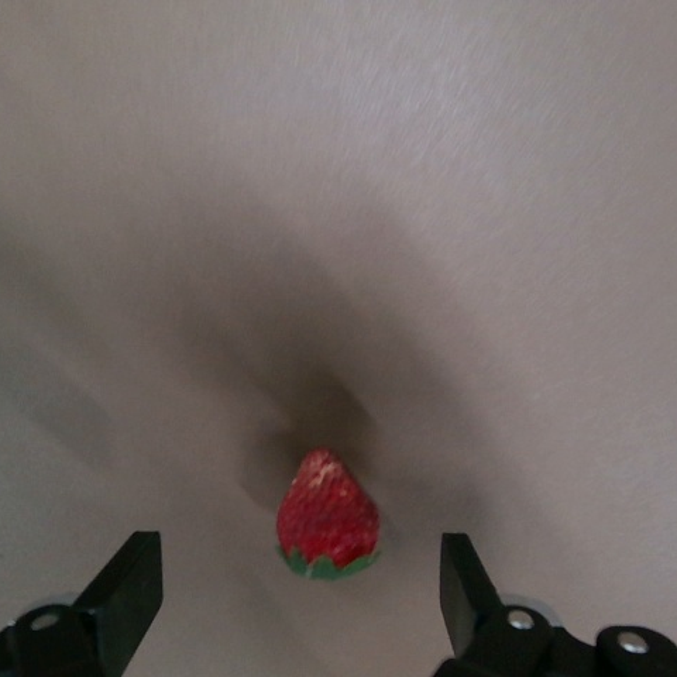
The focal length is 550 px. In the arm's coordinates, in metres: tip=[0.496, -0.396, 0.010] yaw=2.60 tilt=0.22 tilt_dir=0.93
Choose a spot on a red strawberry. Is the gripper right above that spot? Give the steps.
Red strawberry: pixel (326, 522)
Going straight down, the gripper lands at: (301, 551)
Offset right in the image: about 0.008 m
Offset up in the image: about 0.015 m
Image right, in the arm's axes = (cos(yaw), sin(yaw)) = (cos(2.60), sin(2.60)) = (-0.857, 0.516)
Image up, in the arm's axes = (-sin(yaw), cos(yaw)) = (-0.516, -0.857)
Move = offset right * image right + offset up * image up = 0.008 * (-0.857, 0.516) + 0.015 * (-0.516, -0.857) = (-0.015, -0.009) m
Target = tip + move = (0.496, -0.396) + (-0.015, -0.009) = (0.481, -0.405) m
Distance to move = sqrt((-0.015)^2 + (-0.009)^2) = 0.017 m
Lined up (within 0.02 m)? 0.017 < 0.02, so yes
